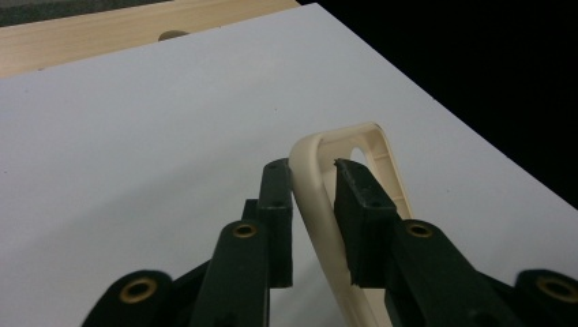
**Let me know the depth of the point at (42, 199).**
21.1 centimetres

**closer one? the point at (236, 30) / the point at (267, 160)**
The point at (267, 160)

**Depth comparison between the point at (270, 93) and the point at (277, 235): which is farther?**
The point at (270, 93)

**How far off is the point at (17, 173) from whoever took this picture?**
21.6 centimetres

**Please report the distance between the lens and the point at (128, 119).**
26.8 centimetres

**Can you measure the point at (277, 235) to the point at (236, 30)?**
37.2 centimetres

